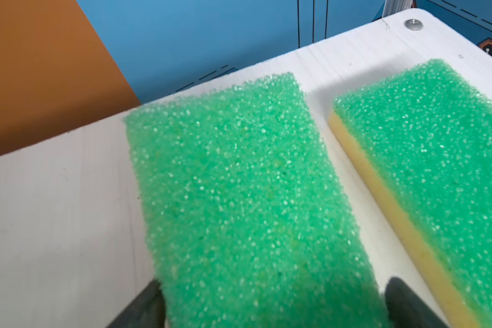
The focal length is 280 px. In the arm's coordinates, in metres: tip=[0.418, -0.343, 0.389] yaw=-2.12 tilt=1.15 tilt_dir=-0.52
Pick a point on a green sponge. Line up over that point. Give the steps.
Green sponge: pixel (254, 215)
Spot straight below the gripper: (274, 297)
Offset right in the picture ≈ -0.006 m
Offset up in the picture ≈ 0.021 m
Picture right, in the arm's axes = (cos(yaw), sin(yaw)) = (cos(-2.12), sin(-2.12)) = (-0.522, -0.853)
Picture up, in the arm's axes = (-sin(yaw), cos(yaw)) = (0.853, -0.522)
Move = offset right · picture right + offset up · picture up = -0.006 · (-0.522, -0.853) + 0.021 · (0.853, -0.522) = (0.021, -0.006) m
New position = tip + move = (0.418, -0.343) + (0.021, -0.006) = (0.439, -0.349) m
Length of the move = √(0.021² + (-0.006)²) = 0.022 m
Lined up before moving (within 0.02 m)? 0.022 ≥ 0.02, so no
